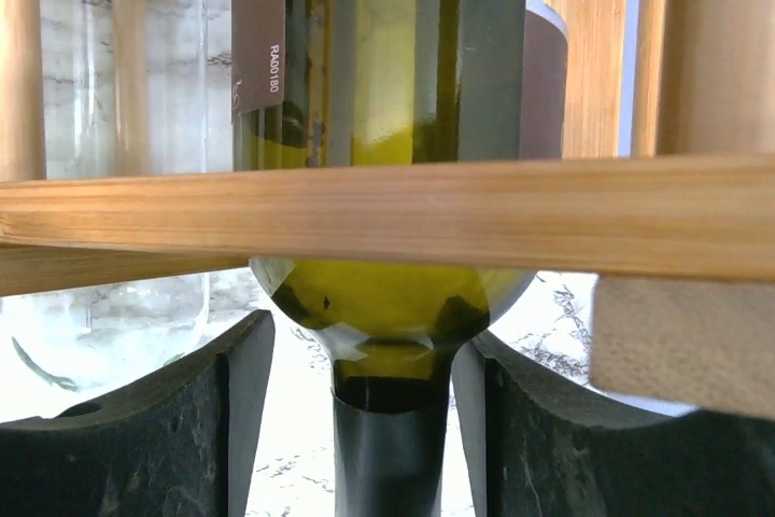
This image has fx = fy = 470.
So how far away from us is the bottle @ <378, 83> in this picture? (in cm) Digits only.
7.8
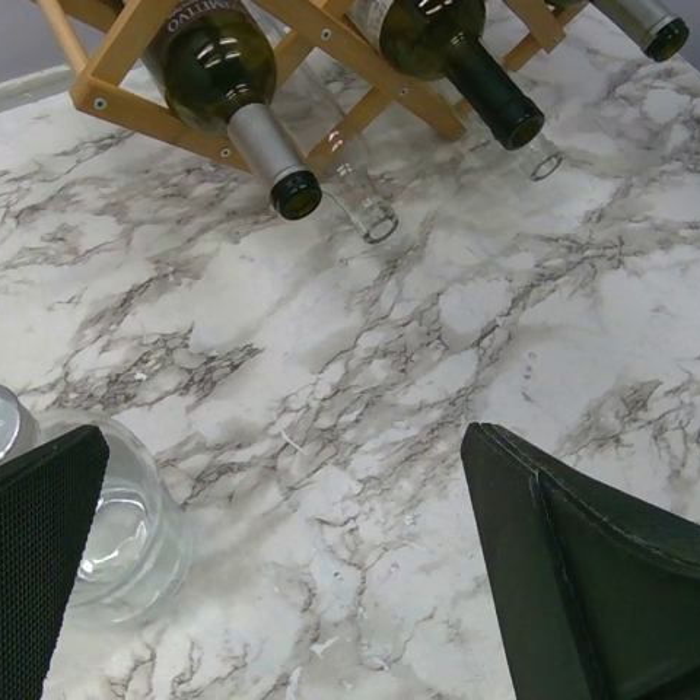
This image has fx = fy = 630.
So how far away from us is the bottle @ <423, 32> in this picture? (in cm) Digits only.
40.7
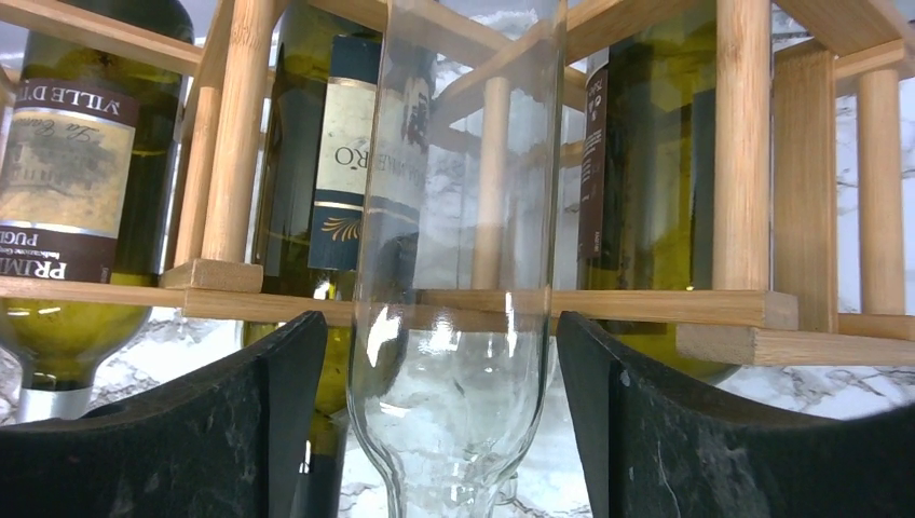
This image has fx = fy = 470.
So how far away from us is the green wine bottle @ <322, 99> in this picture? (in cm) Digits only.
19.5
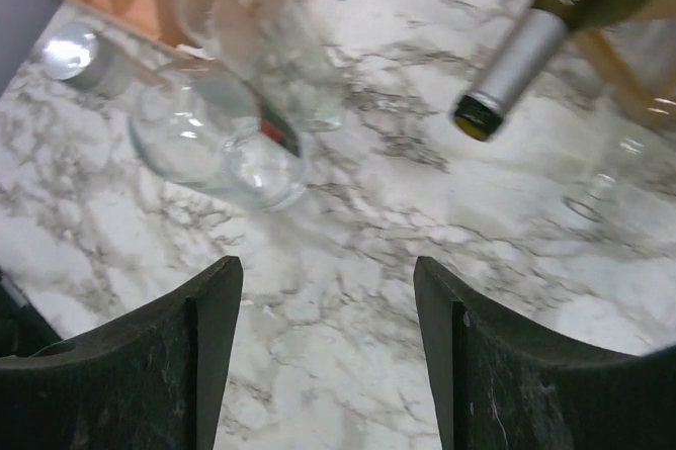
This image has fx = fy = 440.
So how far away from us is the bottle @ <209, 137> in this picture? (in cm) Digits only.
29.5
